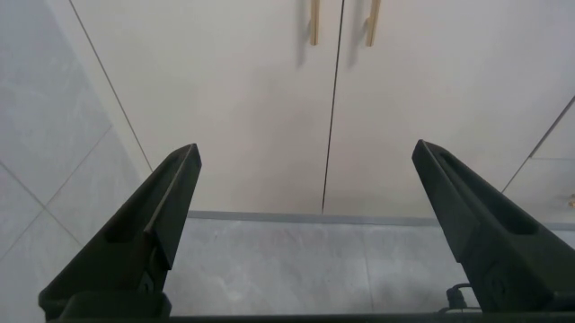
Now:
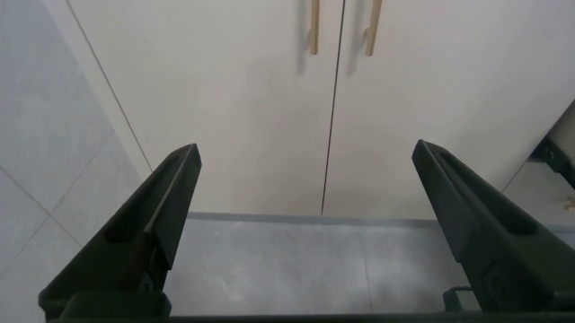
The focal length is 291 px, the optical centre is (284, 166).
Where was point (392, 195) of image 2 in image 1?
[393, 192]
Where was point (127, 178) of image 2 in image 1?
[125, 175]
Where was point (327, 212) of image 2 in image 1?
[327, 211]
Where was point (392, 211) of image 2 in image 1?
[393, 208]
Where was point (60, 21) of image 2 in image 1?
[58, 13]
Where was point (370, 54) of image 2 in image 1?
[370, 45]
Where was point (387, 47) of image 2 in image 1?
[387, 38]
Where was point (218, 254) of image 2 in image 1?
[217, 253]
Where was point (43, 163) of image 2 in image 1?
[39, 156]
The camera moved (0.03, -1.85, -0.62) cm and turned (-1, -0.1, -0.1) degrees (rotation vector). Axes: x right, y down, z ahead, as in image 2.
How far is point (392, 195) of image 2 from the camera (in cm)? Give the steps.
Match in image 1: (393, 192)
Lens distortion: small
With the camera's turn undone = (393, 192) rotated by (1, 0.1, 0.1) degrees = (393, 187)
Shift in y = 187 − 195 = -8 px, too small to triangulate
Estimated depth ≈ 64.9 cm
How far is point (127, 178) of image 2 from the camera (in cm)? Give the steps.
Match in image 1: (125, 175)
Lens distortion: small
With the camera's turn undone = (125, 175) rotated by (1, 0.1, 0.1) degrees = (126, 170)
Shift in y = 170 − 178 = -8 px, too small to triangulate
Estimated depth ≈ 60.0 cm
